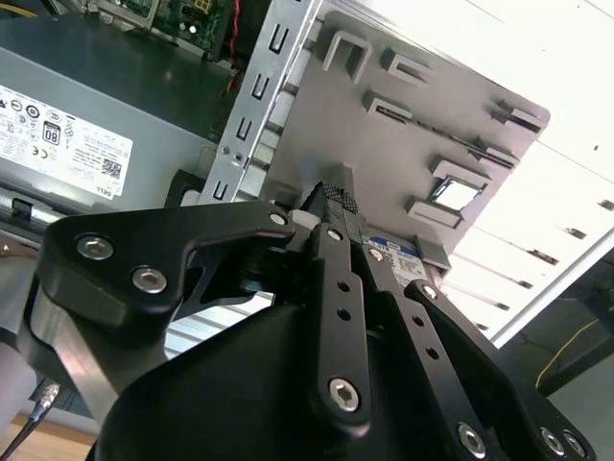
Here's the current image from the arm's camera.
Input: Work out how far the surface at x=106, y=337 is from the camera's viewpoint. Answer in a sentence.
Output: The distance between the lens and the surface at x=106, y=337 is 7.1 cm.
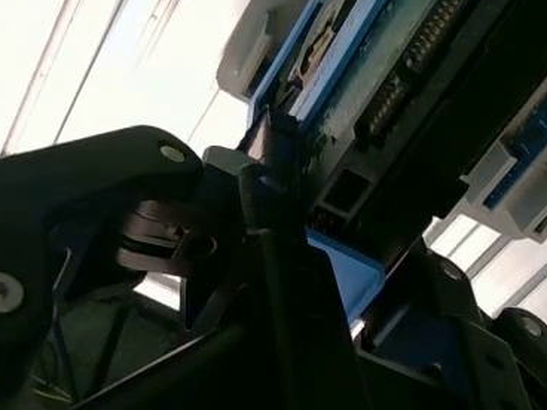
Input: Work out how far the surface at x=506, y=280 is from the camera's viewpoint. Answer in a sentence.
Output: The distance between the lens and the surface at x=506, y=280 is 37.7 cm.
